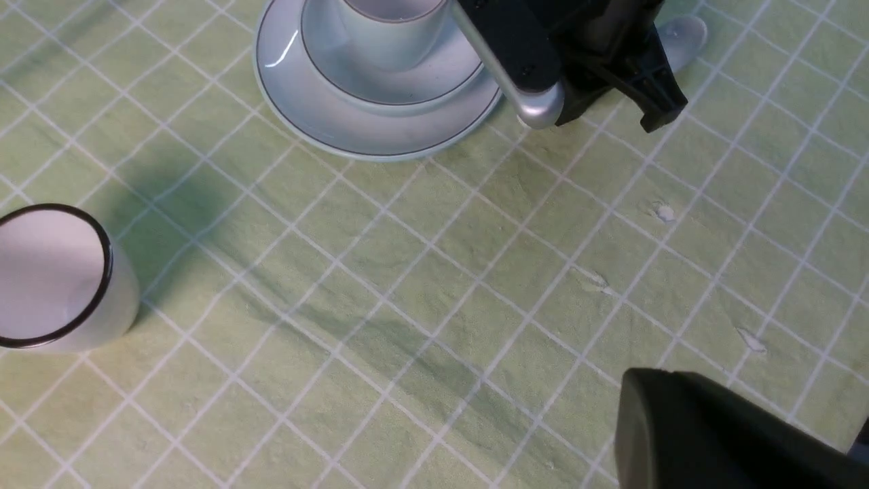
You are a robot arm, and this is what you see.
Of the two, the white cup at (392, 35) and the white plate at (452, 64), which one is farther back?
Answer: white plate
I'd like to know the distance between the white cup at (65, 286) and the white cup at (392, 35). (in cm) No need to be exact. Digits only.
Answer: 24
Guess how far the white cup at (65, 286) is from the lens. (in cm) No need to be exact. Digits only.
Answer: 36
